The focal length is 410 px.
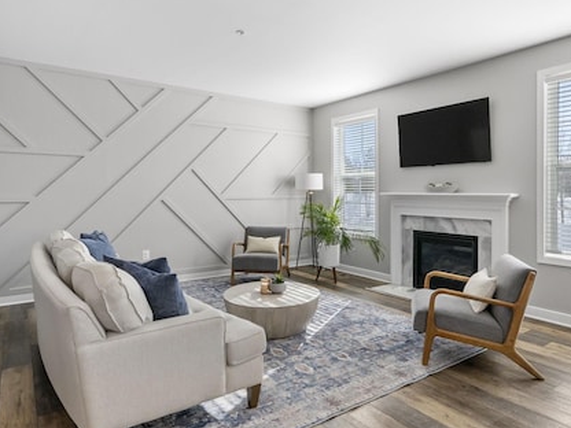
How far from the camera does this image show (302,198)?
6.64 m

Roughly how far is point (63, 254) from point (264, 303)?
4.94ft

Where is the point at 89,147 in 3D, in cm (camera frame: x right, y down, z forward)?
(-227, -79, 477)

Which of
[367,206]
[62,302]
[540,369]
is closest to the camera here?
[62,302]

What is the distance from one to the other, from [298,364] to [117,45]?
130 inches

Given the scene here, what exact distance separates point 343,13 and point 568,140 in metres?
2.41

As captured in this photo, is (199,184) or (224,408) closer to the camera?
(224,408)

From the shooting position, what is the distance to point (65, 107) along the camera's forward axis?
181 inches

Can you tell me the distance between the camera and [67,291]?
2024 mm

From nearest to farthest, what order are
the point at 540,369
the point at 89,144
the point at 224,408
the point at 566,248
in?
the point at 224,408, the point at 540,369, the point at 566,248, the point at 89,144

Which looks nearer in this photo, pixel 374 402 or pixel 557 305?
pixel 374 402

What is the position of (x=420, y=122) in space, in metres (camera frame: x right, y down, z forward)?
(1.67, -1.13, 4.91)

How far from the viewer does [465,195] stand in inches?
169

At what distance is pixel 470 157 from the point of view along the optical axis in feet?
14.5

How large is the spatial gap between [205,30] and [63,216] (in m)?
2.67

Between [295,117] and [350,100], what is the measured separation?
0.97 m

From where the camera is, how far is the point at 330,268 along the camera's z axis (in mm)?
5867

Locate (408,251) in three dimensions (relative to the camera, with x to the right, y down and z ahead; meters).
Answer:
(1.55, 0.46, 5.15)

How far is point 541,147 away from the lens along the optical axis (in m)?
3.80

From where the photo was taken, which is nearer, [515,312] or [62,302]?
[62,302]

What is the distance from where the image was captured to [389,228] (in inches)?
215

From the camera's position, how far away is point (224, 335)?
2.21 m

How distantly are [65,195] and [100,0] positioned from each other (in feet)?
7.99
